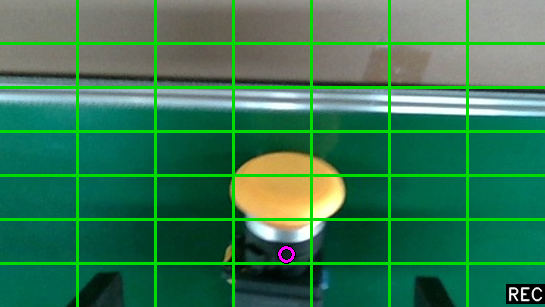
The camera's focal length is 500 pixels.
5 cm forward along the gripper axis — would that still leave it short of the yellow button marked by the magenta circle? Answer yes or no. no
